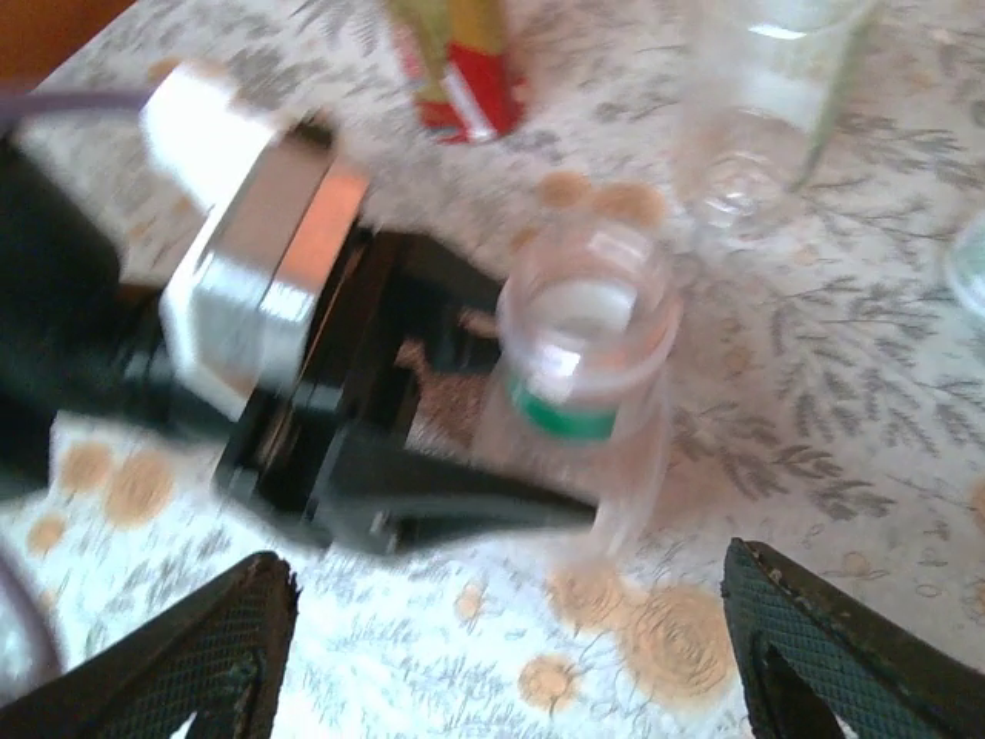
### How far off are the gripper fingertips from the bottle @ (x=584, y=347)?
5.5 centimeters.

